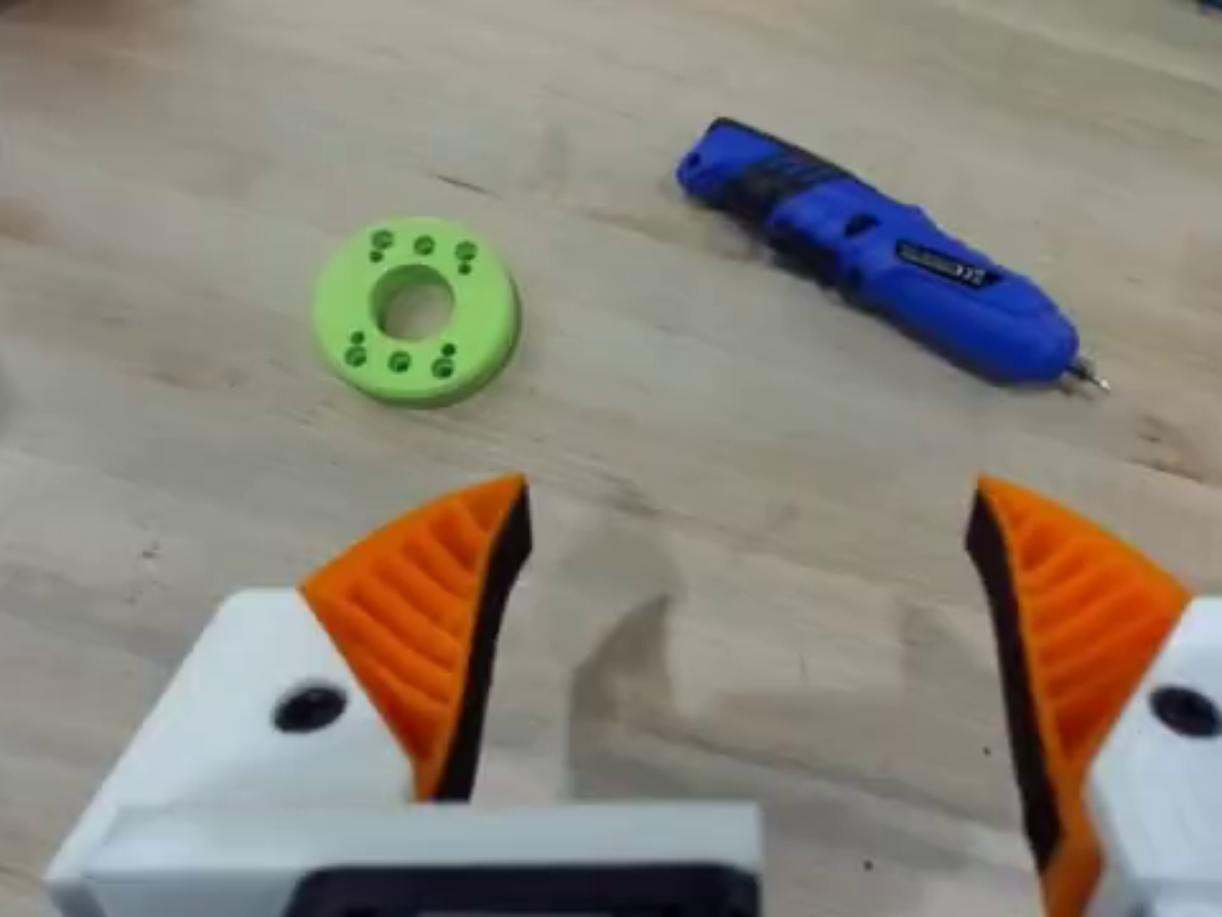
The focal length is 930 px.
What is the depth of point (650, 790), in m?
0.41
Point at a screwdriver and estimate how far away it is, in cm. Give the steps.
Location: (879, 248)
Opposite edges: (698, 140), (1097, 386)
Span in the image = sqrt((1097 - 698)**2 + (386 - 140)**2) = 469 px
True span ~ 23.3 cm
Depth = focal length * true span / span in the image = 930 * 23.3 / 469 = 46.2 cm
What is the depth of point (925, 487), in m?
0.45
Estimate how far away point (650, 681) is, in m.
0.42
